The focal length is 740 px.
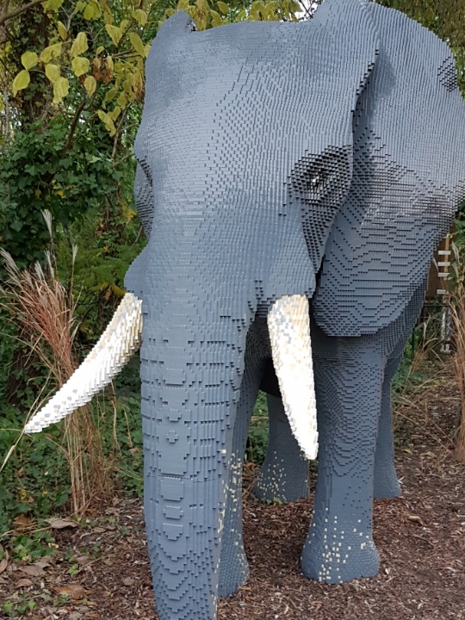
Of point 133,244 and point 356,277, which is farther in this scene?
point 133,244

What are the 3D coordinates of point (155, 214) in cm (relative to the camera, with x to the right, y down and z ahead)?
(-23, -28, 221)

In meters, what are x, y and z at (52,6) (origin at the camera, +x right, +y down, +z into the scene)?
(-1.01, -1.70, 4.26)

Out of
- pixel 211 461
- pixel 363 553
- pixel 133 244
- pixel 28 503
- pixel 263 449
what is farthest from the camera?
pixel 133 244

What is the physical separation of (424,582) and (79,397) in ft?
5.88

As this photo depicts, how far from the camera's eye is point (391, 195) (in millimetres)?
2548

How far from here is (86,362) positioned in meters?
2.21

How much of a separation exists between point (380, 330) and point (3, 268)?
9.70 feet

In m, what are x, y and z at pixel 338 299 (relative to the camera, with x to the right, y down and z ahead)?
(0.37, -0.04, 2.57)

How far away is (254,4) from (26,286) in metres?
2.22

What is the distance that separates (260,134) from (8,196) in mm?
3109

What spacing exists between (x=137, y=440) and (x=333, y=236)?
2.62m

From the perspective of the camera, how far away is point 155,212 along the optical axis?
222cm

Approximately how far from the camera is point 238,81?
2300 millimetres

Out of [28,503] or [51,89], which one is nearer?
[28,503]

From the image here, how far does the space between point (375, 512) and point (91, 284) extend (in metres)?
2.94

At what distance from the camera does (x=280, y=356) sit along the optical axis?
2.08 metres

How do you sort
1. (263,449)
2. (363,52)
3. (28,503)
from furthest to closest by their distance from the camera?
(263,449) > (28,503) > (363,52)

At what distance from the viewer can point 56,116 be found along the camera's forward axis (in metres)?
5.33

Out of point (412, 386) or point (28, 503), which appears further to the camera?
point (412, 386)

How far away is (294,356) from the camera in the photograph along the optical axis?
6.79 feet

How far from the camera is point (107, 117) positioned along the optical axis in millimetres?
4139

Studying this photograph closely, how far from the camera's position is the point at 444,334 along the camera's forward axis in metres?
7.95
